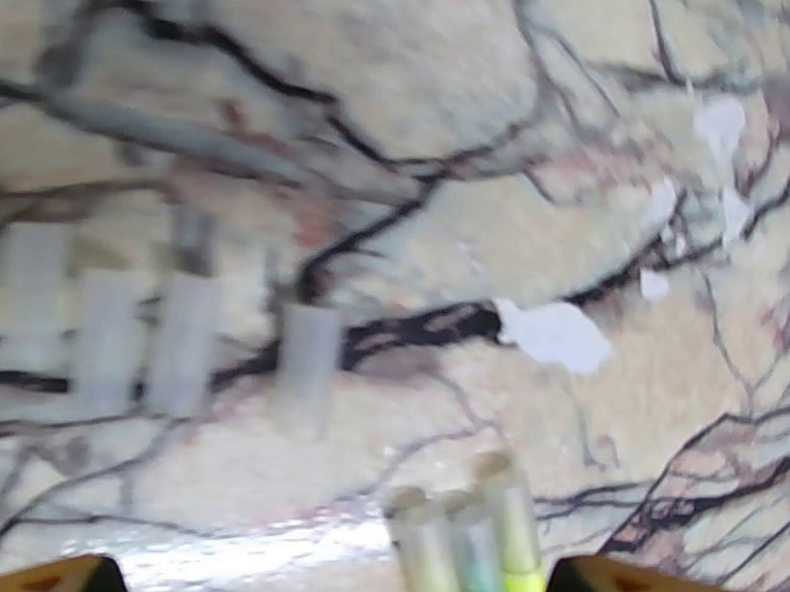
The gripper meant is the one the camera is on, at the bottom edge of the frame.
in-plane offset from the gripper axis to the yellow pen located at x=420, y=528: 33 mm right, then 80 mm down
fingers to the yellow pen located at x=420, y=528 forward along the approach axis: 73 mm
